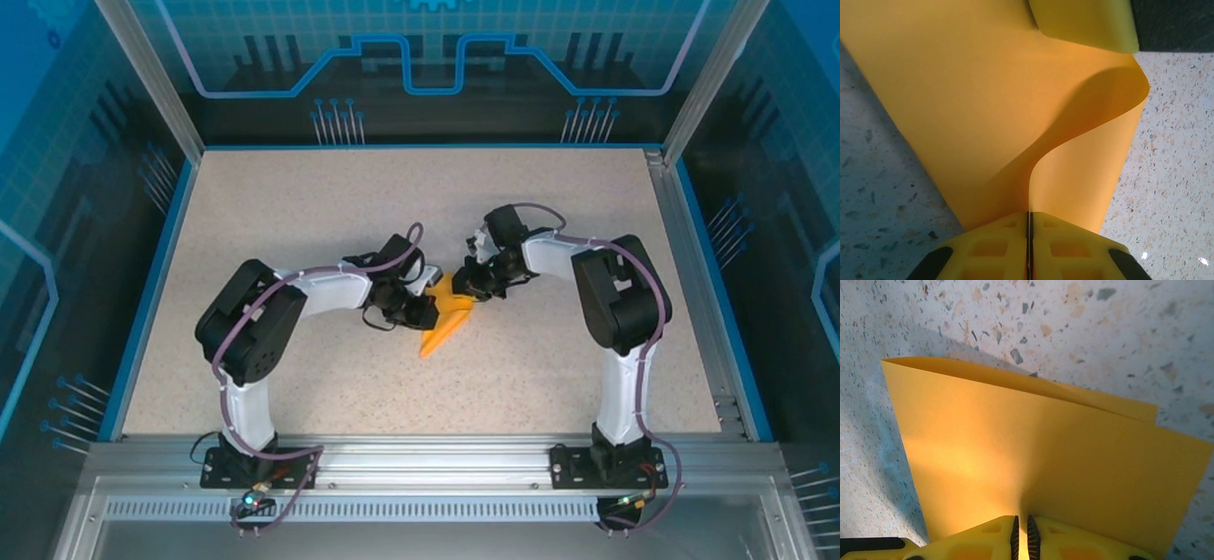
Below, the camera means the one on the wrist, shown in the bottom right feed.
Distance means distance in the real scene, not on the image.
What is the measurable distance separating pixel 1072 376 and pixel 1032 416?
0.59 inches

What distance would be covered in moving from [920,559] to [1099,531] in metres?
0.047

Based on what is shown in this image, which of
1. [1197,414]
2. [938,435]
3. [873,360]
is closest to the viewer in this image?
[1197,414]

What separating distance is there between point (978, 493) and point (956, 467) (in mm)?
13

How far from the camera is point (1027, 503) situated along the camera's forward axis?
0.087m

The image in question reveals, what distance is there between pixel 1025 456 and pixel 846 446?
0.208 meters

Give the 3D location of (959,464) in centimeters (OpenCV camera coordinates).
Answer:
(-2.6, 1.7, 10.0)

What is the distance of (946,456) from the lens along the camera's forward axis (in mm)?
103

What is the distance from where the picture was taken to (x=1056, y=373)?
68mm

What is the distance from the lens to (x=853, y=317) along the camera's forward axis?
13.5 cm

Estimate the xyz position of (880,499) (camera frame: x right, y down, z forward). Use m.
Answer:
(-0.114, 0.062, 0.201)

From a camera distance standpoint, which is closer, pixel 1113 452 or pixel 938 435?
pixel 1113 452

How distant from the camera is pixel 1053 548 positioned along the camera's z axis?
0.213ft

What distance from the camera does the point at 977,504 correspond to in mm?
105

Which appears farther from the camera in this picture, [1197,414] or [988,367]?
[988,367]

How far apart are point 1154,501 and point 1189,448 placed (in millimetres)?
15

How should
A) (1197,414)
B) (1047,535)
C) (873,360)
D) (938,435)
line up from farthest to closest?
(873,360), (938,435), (1047,535), (1197,414)

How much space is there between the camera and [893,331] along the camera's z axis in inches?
4.48

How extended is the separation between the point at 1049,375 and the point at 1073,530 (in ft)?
0.146

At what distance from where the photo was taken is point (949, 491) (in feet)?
0.368

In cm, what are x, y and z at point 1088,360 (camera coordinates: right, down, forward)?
(1.4, -1.4, 6.2)

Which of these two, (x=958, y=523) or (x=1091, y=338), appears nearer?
(x=1091, y=338)

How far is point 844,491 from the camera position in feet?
0.925
